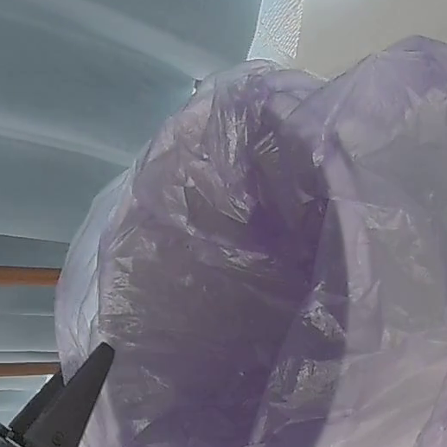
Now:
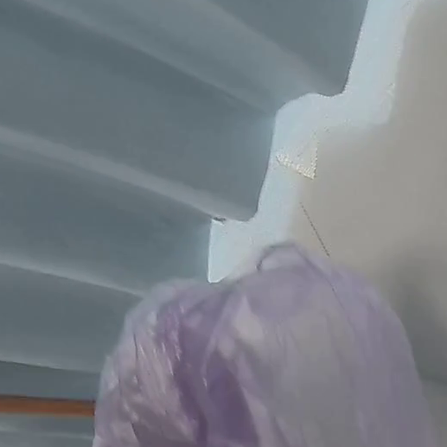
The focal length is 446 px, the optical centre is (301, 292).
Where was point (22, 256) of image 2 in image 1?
[4, 114]
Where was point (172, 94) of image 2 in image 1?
out of view
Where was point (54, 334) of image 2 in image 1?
[31, 204]
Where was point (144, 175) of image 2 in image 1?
[136, 27]
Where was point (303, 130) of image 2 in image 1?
out of view
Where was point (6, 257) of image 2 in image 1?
out of view
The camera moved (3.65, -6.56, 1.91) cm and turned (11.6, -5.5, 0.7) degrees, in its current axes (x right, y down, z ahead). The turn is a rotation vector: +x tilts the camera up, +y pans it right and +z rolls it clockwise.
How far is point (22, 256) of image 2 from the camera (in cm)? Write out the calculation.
In image 1: (4, 114)
Lens distortion: too large to triangulate
Depth ≈ 50.4 cm
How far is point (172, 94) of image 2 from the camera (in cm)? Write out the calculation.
In image 1: out of view, so can't triangulate
Depth ≈ 48.0 cm
